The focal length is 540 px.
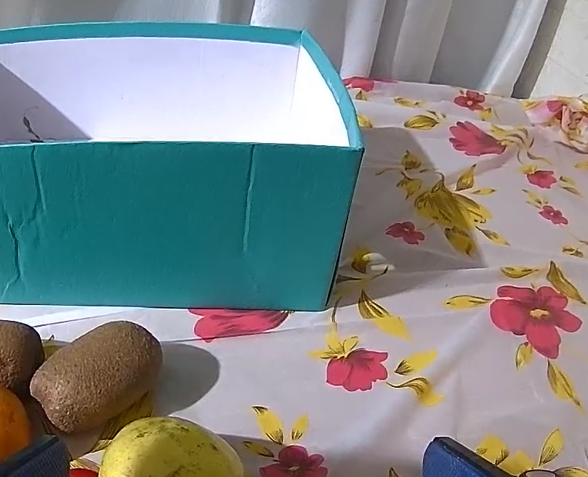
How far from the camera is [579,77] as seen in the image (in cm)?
61.7

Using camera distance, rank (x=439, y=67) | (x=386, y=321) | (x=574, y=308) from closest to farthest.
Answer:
(x=386, y=321) → (x=574, y=308) → (x=439, y=67)

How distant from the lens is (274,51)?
0.42 m

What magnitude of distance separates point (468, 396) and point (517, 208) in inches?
9.32

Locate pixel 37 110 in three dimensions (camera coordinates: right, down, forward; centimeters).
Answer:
(-21.8, -11.7, 42.4)

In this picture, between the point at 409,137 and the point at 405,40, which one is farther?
the point at 405,40

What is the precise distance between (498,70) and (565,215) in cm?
28.9

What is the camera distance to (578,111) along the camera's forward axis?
1.889 ft

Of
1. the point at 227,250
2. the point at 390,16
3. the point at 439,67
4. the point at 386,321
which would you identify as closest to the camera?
the point at 227,250

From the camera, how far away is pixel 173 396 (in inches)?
10.27

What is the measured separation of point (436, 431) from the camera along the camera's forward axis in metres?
0.27

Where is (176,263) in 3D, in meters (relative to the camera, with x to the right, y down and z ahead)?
(-0.063, 0.013, 0.286)

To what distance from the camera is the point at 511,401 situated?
11.40 inches

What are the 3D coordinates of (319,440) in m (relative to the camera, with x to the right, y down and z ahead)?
(0.014, 0.099, 0.254)

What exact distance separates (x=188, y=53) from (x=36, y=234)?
8.63 inches

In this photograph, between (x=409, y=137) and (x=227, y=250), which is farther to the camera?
(x=409, y=137)

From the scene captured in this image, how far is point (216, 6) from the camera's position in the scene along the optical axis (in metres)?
0.55

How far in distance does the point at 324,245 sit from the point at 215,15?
375 mm

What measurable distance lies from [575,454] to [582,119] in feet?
1.48

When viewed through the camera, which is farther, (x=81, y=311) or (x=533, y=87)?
(x=533, y=87)

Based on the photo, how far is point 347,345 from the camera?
1.007ft

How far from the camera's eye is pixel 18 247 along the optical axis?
0.26 meters

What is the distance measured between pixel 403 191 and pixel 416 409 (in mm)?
216
